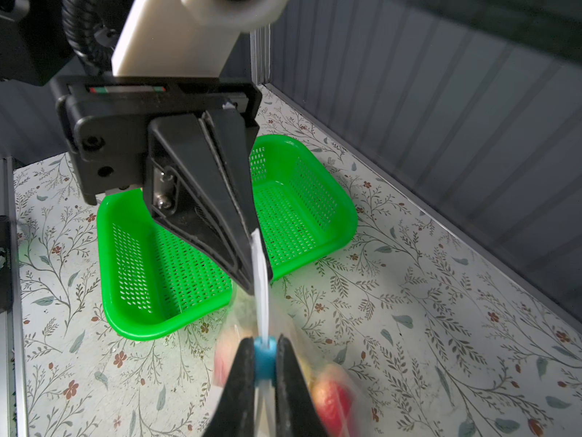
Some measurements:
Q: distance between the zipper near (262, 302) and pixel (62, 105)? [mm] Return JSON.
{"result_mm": 106}
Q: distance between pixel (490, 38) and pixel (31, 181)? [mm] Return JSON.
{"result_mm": 896}
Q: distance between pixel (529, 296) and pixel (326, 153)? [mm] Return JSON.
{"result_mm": 442}
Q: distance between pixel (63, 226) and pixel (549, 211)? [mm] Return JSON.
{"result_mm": 845}
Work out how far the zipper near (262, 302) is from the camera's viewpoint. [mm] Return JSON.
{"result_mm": 98}
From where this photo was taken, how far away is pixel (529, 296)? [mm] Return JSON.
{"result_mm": 451}
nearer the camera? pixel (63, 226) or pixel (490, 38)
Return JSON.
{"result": "pixel (490, 38)"}
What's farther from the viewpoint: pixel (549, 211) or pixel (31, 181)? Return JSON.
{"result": "pixel (31, 181)"}
